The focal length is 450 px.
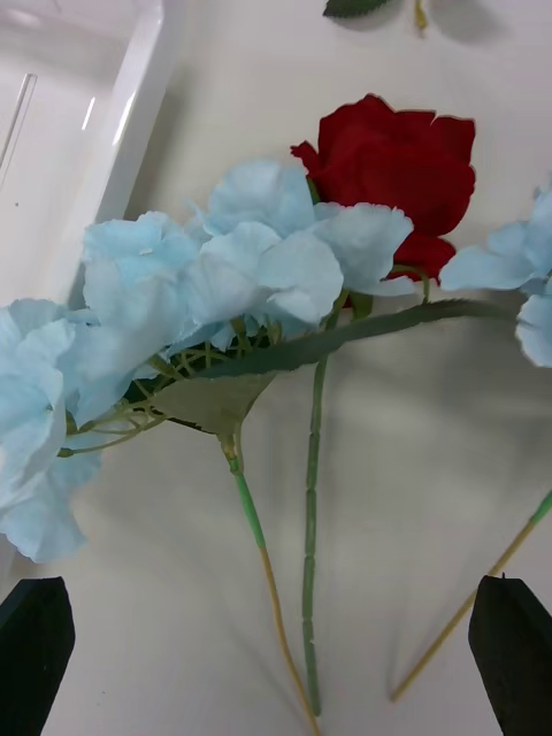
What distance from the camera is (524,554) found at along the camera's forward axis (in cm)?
24.4

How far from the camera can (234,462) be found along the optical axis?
0.238 metres

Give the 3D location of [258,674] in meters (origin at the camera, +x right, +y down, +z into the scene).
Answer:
(-0.008, 0.168, 0.245)

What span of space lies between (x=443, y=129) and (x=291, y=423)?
0.153m

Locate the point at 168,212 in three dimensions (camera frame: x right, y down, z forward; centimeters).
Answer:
(-5.7, -8.5, 24.6)

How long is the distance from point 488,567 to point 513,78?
267 mm

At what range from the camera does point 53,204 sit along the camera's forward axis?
0.783ft

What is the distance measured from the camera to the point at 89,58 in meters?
0.238

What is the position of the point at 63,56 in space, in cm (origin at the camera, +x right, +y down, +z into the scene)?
(-11.2, -16.7, 23.8)

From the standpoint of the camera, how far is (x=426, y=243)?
0.191 metres

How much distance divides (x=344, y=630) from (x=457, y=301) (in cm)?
18.9

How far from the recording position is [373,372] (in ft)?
0.802

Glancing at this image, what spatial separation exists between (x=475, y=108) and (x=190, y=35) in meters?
0.161

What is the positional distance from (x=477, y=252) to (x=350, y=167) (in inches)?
2.36

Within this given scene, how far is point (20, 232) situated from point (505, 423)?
28.1 centimetres

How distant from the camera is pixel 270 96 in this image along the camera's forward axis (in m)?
0.245

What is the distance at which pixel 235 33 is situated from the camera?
0.245 metres

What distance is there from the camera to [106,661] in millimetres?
246
